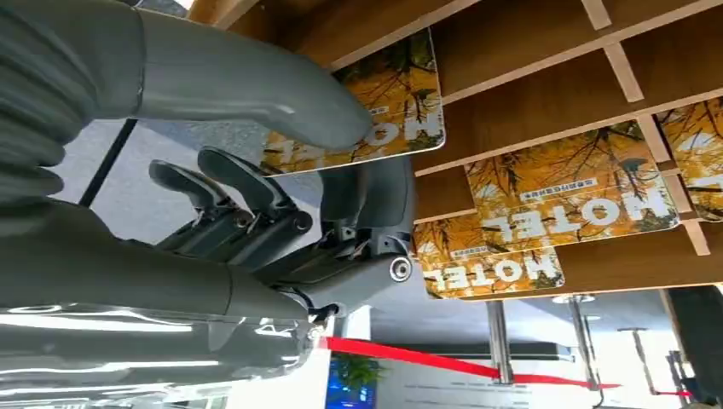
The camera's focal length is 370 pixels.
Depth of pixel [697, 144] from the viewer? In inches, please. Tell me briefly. The distance between the lens and pixel [697, 144] is 4.7 inches.
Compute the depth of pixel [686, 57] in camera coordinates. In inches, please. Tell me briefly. Pixel [686, 57] sits 4.3 inches from the camera.
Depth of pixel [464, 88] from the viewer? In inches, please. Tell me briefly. The distance from the camera to pixel [464, 88] is 4.4 inches.
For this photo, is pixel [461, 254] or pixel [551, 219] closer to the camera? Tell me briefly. In the depth comparison of pixel [461, 254] and pixel [551, 219], the closer one is pixel [551, 219].
